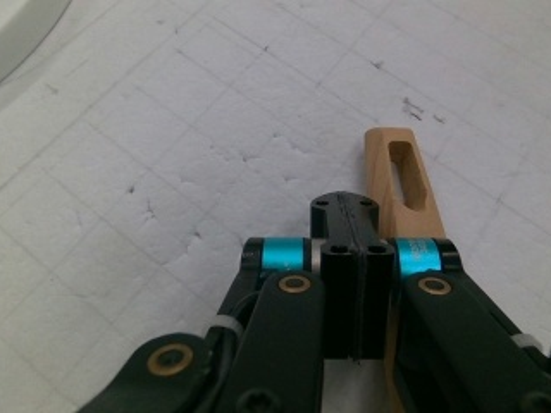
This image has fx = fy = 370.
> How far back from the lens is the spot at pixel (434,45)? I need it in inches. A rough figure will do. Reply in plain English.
The range from the camera to the spot at pixel (434,45) is 5 inches.
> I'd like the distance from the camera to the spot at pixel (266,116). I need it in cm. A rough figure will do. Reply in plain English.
Along the camera's viewing axis, the spot at pixel (266,116) is 12 centimetres out.
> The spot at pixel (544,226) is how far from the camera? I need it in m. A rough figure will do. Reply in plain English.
Seen from the camera, the spot at pixel (544,226) lies at a depth of 0.11 metres.
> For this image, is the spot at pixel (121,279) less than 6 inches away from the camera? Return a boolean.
true
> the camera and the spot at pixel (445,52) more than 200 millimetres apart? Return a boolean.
false
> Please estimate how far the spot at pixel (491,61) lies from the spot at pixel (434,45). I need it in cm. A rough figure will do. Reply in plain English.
The distance of the spot at pixel (491,61) from the spot at pixel (434,45) is about 2 centimetres.
